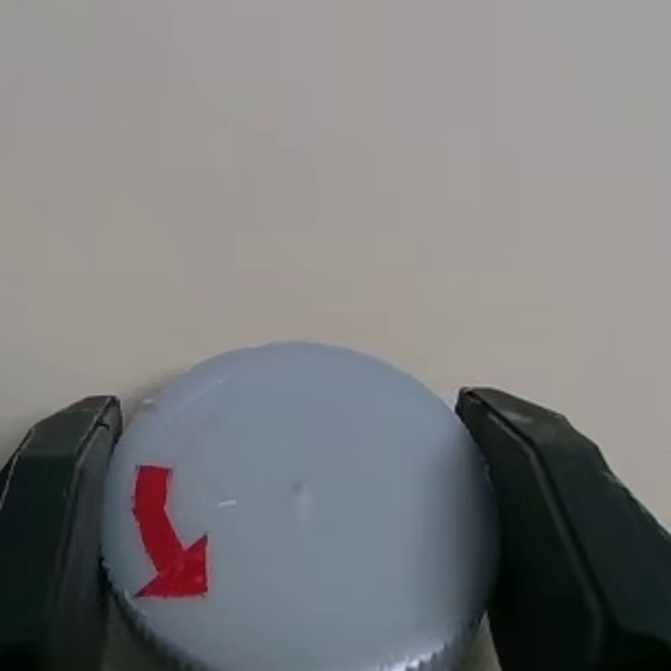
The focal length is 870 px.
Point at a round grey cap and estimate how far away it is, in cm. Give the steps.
Pixel: (300, 527)
Opposite edges: (103, 535), (495, 535)
Span in the image = 495 − 103 = 392 px
True span ≈ 4.6 cm
Distance = focal length × true span / span in the image = 870 × 4.6 / 392 = 10.2 cm
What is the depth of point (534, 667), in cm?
9.1
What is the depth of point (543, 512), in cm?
9.1
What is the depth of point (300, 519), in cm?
10.2
